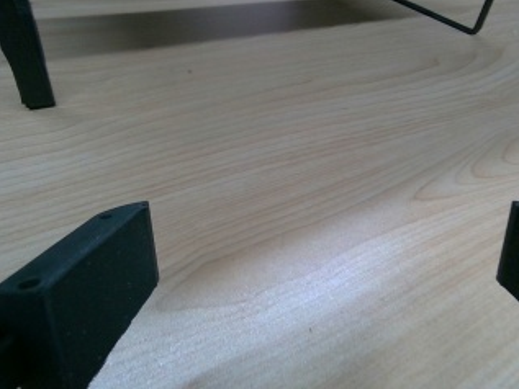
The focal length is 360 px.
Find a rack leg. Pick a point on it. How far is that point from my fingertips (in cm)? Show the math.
Where the fingertips would meet: at (321, 216), depth ≈ 11.4 cm
Rack leg: at (28, 53), depth ≈ 26.1 cm
Forward = object depth - fingertip depth = 26.1 - 11.4 = 14.7 cm
Right of the fingertips ≈ -20.4 cm
Down from the fingertips ≈ -11.1 cm
Distance = √(forward² + right² + down²) = √(14.7² + (-20.4)² + (-11.1)²) = 27.5 cm
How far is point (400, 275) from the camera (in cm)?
20.5
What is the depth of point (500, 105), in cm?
38.2
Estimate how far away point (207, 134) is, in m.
0.286
